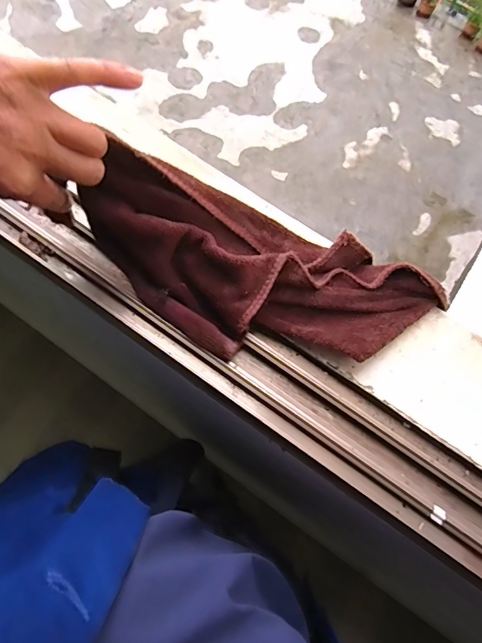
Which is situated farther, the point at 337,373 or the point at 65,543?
the point at 337,373

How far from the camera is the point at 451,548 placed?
0.991 feet

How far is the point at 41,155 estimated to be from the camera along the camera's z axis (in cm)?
24.7

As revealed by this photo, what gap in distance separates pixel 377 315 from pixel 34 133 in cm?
26.3

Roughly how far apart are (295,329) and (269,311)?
2.4 centimetres

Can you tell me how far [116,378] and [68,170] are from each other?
0.883 m

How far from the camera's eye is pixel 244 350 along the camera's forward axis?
1.175ft

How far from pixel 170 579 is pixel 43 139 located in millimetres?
233

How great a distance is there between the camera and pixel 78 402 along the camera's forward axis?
4.394 feet

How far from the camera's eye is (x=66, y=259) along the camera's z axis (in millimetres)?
362

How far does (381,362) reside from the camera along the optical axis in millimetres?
357

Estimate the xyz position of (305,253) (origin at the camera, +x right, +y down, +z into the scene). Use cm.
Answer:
(5.2, -5.5, 37.0)

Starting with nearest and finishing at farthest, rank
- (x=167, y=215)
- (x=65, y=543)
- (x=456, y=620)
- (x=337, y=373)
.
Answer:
(x=65, y=543)
(x=167, y=215)
(x=337, y=373)
(x=456, y=620)

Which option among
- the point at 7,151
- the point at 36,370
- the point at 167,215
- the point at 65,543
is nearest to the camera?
the point at 65,543

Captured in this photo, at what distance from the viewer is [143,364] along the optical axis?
1083 millimetres

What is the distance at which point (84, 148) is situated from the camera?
0.259 meters

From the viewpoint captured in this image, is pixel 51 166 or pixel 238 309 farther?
pixel 238 309

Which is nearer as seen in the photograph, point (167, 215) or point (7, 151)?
point (7, 151)

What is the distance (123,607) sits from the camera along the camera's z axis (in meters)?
0.196

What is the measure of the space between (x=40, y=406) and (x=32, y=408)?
2.2 centimetres

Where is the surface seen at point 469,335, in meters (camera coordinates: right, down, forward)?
(0.186, 0.011, 0.374)

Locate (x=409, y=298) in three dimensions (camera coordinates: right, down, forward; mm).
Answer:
(135, -19, 371)

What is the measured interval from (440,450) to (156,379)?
0.803 meters
